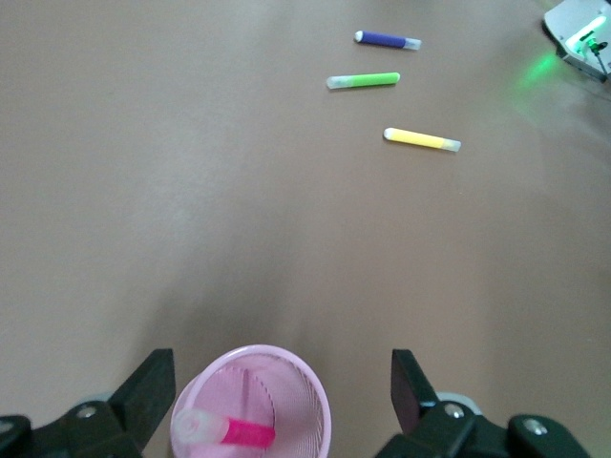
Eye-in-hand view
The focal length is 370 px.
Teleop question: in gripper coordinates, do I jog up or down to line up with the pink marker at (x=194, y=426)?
down
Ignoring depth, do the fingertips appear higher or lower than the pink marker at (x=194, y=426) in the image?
higher
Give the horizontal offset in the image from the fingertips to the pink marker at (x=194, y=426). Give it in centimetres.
left 4.7 cm
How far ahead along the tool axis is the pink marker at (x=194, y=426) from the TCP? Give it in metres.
about 0.018 m
